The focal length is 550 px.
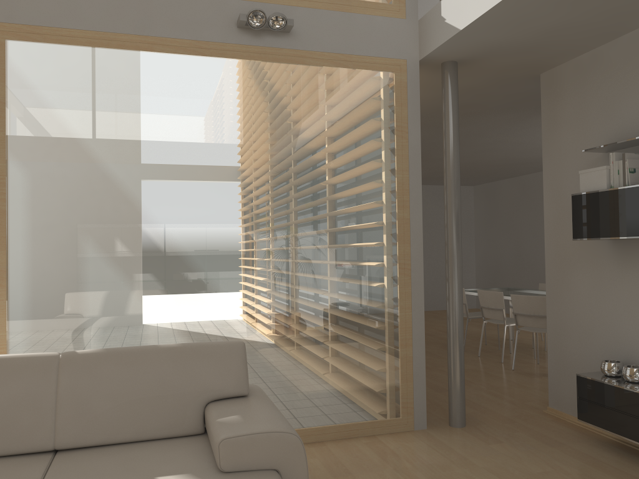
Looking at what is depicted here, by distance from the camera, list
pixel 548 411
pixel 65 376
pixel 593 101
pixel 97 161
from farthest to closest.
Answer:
pixel 548 411, pixel 593 101, pixel 97 161, pixel 65 376

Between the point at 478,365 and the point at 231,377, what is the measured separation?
13.6 feet

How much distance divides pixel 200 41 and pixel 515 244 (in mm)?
8681

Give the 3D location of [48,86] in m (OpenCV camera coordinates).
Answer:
(-1.65, -0.93, 3.36)

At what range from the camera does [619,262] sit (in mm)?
3711

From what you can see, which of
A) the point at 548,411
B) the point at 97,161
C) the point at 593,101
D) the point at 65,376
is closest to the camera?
the point at 65,376

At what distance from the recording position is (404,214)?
4019 mm

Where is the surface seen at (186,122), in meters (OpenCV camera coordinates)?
(-0.86, -0.76, 3.59)

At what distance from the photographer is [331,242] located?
12.6 feet

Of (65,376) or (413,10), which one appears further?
(413,10)

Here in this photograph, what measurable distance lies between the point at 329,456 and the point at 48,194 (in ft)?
7.81

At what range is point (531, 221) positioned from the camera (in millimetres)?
10377

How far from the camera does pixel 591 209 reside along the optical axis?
3544 mm

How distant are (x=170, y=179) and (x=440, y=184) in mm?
9015

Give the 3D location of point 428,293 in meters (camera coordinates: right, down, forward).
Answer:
(2.33, 1.16, 11.86)

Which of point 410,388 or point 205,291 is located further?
point 410,388

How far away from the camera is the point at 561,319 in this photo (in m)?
4.24

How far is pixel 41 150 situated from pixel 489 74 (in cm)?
333

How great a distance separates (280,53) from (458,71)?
1.47m

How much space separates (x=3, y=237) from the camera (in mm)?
3268

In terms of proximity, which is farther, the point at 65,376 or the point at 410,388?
the point at 410,388

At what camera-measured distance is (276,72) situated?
3.77 metres

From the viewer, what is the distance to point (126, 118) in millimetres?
3488
